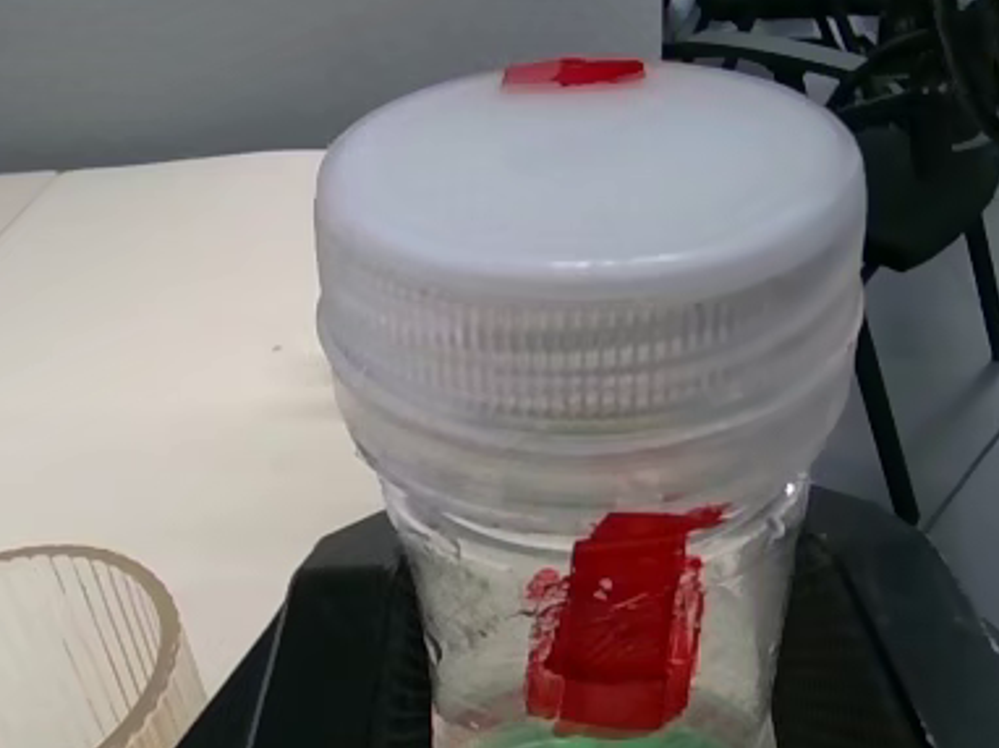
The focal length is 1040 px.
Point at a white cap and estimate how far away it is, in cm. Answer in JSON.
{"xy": [592, 304], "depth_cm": 5.8}
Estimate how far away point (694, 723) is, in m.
0.08
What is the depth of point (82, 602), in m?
0.21
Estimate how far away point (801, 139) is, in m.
0.07
